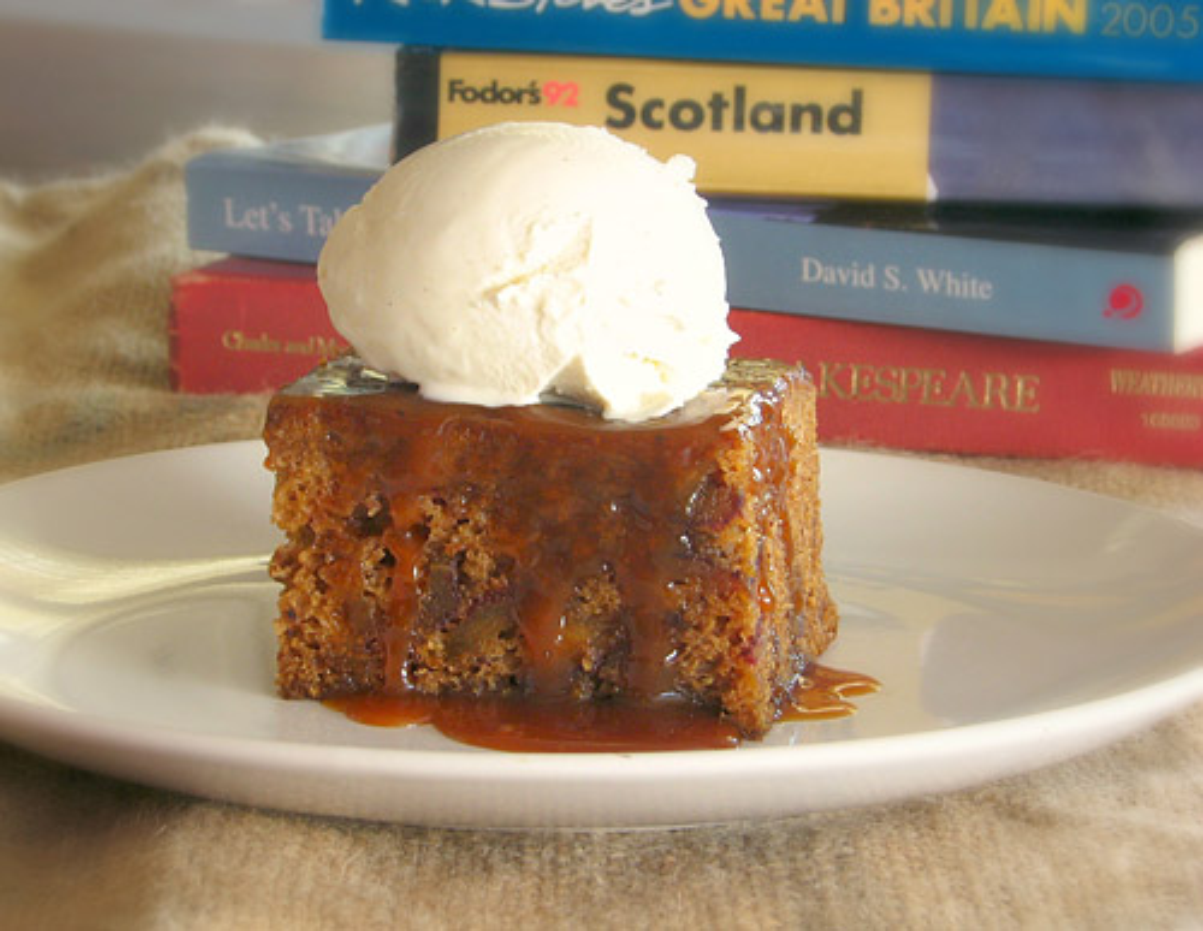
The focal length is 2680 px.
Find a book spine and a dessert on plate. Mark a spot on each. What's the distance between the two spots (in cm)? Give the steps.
Book spine: at (951, 280), depth: about 51.5 cm
Dessert on plate: at (544, 451), depth: about 36.2 cm
Offset across the image: about 8.2 cm
Depth offset = 51.5 - 36.2 = 15.3 cm
Distance = sqrt(offset across the image^2 + depth offset^2) = sqrt(8.2^2 + 15.3^2) = 17.4 cm
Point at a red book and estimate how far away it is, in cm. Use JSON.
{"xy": [246, 325], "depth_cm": 54.5}
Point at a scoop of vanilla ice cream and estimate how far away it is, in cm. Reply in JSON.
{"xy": [535, 273], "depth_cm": 36.6}
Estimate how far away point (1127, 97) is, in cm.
51.6
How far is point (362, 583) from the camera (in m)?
0.374
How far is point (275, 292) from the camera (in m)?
0.543
